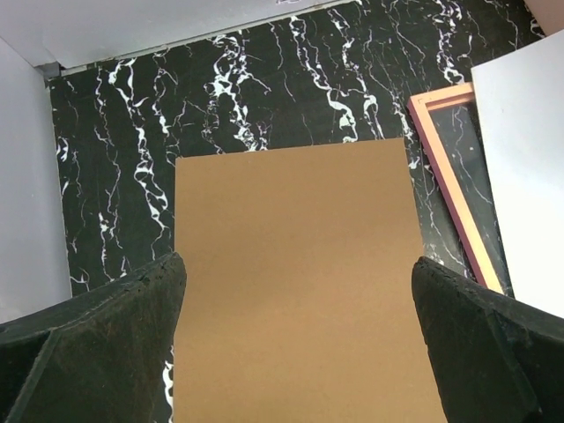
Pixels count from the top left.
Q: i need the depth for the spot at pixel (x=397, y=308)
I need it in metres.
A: 0.432 metres
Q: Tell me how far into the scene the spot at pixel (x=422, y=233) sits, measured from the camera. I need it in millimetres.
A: 460 millimetres
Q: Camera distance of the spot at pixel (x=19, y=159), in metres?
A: 0.483 metres
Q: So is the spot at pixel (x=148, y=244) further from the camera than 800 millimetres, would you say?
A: no
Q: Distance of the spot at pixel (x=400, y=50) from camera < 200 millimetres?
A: no
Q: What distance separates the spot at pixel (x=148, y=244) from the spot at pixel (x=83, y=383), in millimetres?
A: 420 millimetres
